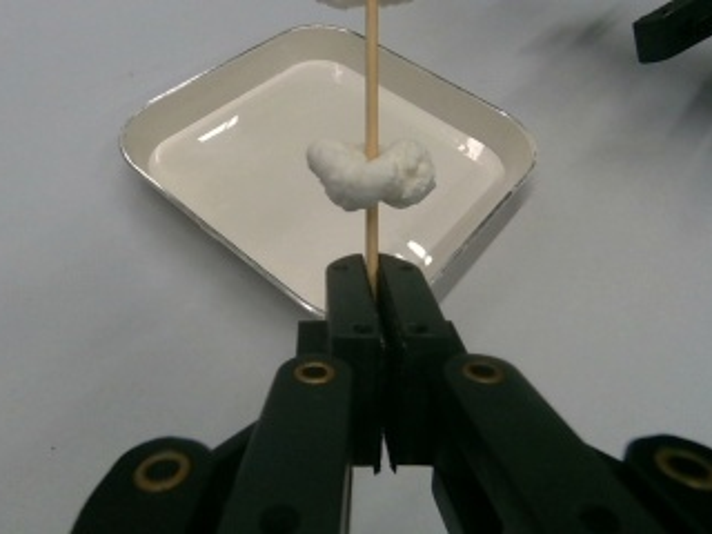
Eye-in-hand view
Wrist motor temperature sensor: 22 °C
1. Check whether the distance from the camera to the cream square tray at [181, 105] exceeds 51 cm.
no
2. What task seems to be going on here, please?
Holding a skewer of white pieces
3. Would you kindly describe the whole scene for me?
A black gripper holds a thin wooden stick with lumpy white pieces on it. Behind the stick, a shallow cream tray with a shiny metallic rim rests on a plain, pale surface. Part of another dark object is visible at the upper right.
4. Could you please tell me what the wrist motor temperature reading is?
22 °C
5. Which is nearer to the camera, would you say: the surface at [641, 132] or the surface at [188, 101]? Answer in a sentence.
Pretty sure it's the surface at [188, 101].
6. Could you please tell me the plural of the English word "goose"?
Geese
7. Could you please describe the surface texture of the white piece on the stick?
It looks lumpy and slightly rough, with a puffy, irregular surface.
